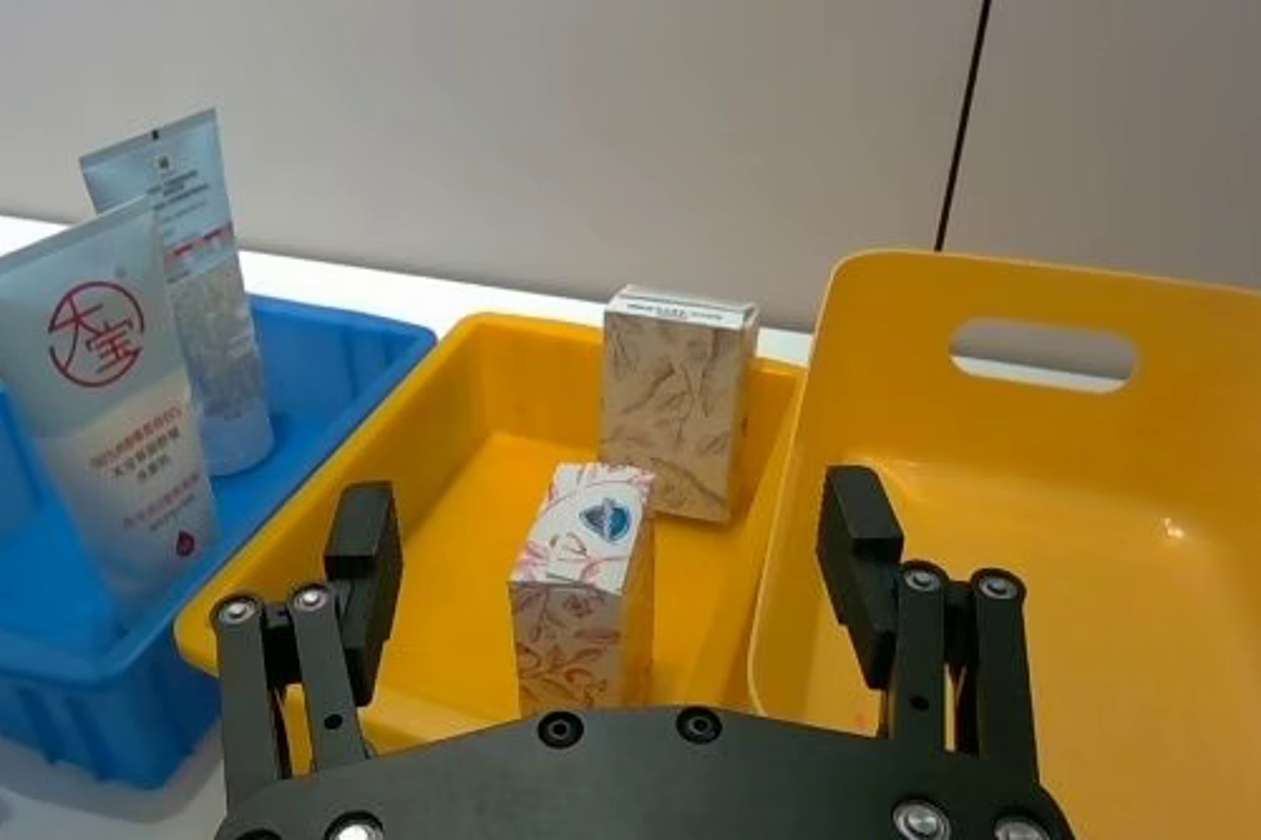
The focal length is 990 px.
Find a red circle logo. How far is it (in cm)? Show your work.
Position in the image: (96, 333)
Endpoints: (96, 282), (96, 386)
Size in the image = 386 - 282 = 104 px
Physical size ~ 3.5 cm
Distance = focal length * physical size / size in the image = 990 * 3.5 / 104 = 33.3 cm
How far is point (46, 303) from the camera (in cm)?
31.2
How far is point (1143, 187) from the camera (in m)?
0.474
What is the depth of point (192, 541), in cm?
39.3
